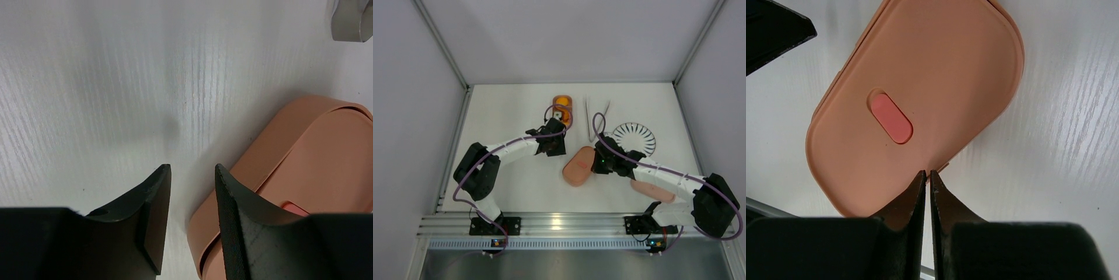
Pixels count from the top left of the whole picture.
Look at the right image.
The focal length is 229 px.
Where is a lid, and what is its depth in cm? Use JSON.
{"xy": [921, 76], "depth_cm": 14.6}
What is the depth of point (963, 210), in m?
0.08
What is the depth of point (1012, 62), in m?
0.12
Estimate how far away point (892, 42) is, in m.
0.15
